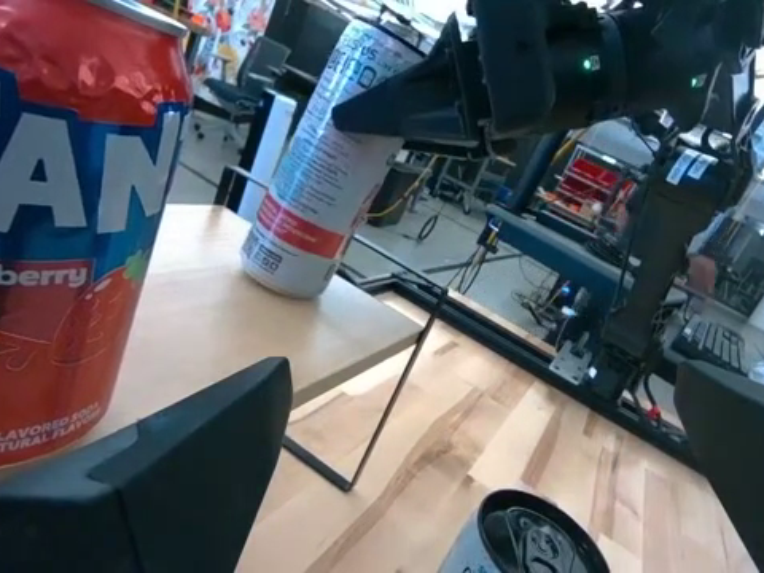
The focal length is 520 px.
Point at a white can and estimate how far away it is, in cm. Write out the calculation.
Location: (333, 166)
Edges: (275, 289), (397, 36)
Size in the image = √((397 - 275)² + (289 - 36)²) = 281 px
Real size ≈ 15.2 cm
Depth = focal length × real size / size in the image = 520 × 15.2 / 281 = 28.1 cm
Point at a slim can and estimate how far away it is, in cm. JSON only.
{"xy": [521, 538], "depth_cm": 19.2}
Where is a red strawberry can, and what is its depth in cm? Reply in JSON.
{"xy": [58, 93], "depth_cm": 10.3}
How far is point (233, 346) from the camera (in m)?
0.239
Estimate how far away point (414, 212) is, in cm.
454.3
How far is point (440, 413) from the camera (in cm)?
56.6
